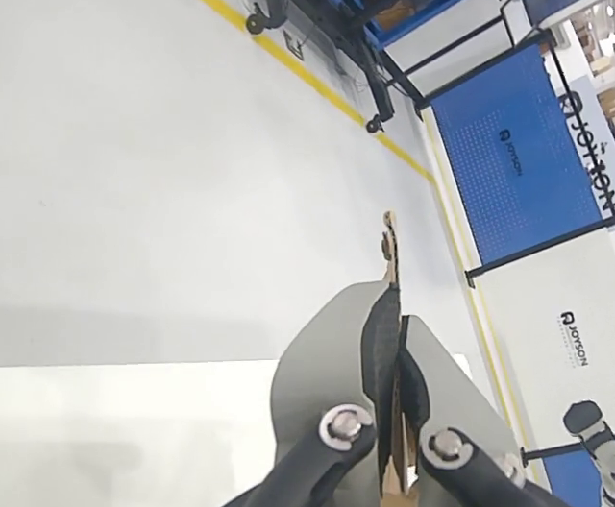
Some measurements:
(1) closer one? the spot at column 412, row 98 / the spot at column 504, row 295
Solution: spot at column 504, row 295
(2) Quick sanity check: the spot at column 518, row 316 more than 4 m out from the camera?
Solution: no
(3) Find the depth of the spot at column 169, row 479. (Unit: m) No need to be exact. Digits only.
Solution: 0.3
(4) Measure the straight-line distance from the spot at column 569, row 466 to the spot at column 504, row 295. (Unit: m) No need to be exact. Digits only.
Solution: 1.3
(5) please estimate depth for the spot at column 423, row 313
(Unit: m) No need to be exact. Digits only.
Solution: 2.5
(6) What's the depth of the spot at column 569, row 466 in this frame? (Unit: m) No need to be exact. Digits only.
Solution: 2.7
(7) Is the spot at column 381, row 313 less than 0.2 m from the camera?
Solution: yes
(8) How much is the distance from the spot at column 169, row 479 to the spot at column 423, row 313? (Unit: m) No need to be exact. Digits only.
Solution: 2.3
